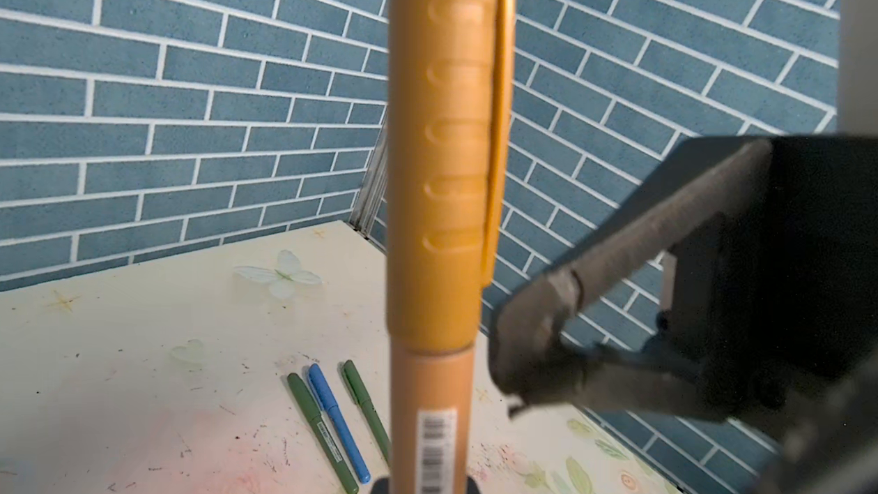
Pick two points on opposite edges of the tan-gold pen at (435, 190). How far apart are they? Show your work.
True size ≈ 1.5 cm
Opposite edges: (388, 190), (503, 192)
Apparent size = sqrt((503 - 388)^2 + (192 - 190)^2) = 115 px
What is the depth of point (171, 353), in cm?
48.3
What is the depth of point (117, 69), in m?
0.448
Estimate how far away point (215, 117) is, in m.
0.561
